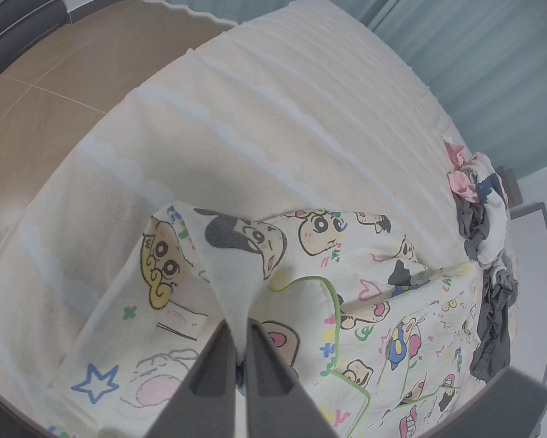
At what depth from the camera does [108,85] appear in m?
0.50

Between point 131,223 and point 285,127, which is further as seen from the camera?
point 285,127

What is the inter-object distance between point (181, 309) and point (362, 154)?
9.39 inches

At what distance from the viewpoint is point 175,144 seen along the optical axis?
125 mm

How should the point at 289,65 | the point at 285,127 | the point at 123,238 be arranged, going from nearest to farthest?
the point at 123,238 < the point at 285,127 < the point at 289,65

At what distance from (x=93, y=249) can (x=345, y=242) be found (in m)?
0.17

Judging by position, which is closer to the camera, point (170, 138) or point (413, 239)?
point (170, 138)

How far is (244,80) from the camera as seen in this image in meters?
0.18

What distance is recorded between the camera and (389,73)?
1.420 ft

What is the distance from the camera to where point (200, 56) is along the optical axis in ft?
0.56

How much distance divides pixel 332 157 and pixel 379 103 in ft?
0.75

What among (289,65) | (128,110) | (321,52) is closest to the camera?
(128,110)

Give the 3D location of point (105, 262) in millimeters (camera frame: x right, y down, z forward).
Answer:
(-95, 26, 84)

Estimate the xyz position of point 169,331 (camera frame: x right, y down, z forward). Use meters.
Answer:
(-0.055, 0.063, 0.087)

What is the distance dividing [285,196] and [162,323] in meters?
0.12

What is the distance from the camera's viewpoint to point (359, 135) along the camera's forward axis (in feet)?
0.76

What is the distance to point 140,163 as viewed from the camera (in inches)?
4.33

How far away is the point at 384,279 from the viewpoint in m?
0.15

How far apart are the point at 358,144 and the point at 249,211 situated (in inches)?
6.81

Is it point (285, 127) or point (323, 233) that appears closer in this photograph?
point (323, 233)

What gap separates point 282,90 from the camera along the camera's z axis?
195 millimetres

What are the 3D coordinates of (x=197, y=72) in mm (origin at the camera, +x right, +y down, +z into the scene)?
(-72, -151, 158)

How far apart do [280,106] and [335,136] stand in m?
0.07
